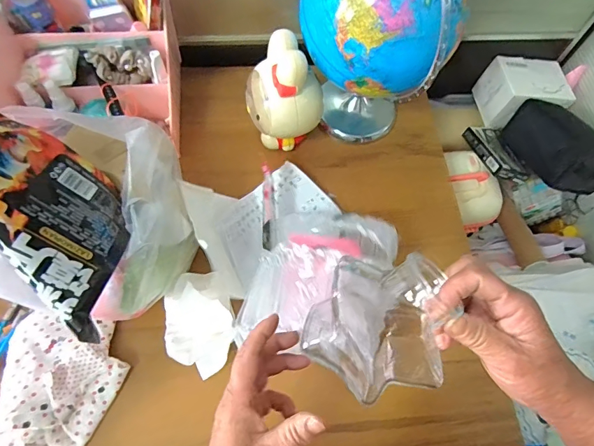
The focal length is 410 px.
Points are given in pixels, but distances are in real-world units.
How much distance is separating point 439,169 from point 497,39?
14.11 inches

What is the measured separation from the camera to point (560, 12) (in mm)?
773

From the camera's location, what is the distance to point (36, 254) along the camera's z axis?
0.371 m

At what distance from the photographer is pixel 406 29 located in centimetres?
47.2

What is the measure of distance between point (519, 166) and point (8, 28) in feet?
2.973

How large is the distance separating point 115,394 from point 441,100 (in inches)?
33.22

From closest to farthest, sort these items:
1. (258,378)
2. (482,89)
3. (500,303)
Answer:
(500,303) → (258,378) → (482,89)

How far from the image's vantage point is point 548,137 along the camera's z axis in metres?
0.756

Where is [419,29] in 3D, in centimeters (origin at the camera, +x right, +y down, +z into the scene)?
(14.3, -22.5, 47.3)

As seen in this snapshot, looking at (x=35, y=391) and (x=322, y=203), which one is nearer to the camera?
(x=35, y=391)

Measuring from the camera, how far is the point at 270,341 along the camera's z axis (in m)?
0.370

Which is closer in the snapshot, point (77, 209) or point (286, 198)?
point (77, 209)

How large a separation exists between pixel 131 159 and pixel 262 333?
24.5 cm

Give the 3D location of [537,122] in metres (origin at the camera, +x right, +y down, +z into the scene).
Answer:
(0.460, -0.192, 0.780)

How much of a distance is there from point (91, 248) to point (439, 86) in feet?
2.989

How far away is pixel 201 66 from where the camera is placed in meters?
0.779

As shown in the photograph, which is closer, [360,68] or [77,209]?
[77,209]

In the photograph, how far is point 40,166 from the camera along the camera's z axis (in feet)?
1.369

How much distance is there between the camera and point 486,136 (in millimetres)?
855

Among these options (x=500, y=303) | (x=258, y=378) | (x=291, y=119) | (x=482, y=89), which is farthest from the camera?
(x=482, y=89)

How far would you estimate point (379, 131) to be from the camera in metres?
0.758

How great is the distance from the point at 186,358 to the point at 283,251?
0.184 metres

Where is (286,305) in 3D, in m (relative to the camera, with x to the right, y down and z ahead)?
(-0.012, 0.099, 0.492)
